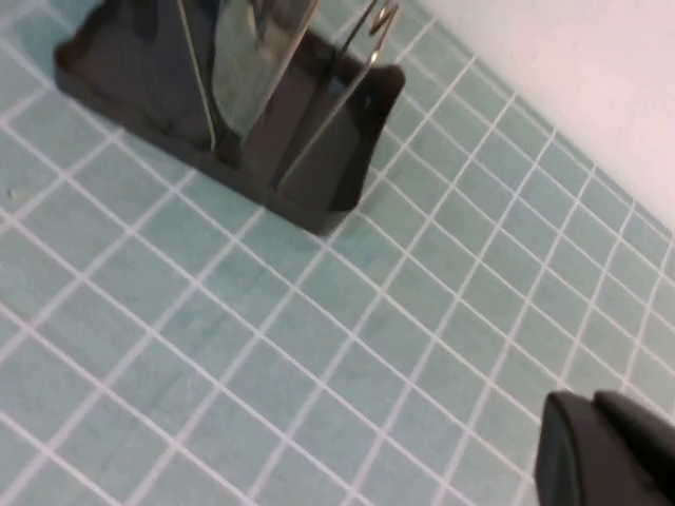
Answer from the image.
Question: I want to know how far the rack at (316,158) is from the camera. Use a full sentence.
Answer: Seen from the camera, the rack at (316,158) lies at a depth of 45 cm.

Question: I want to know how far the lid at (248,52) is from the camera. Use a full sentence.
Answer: Seen from the camera, the lid at (248,52) lies at a depth of 30 cm.

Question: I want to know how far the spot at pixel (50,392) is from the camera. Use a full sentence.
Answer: Seen from the camera, the spot at pixel (50,392) lies at a depth of 33 cm.

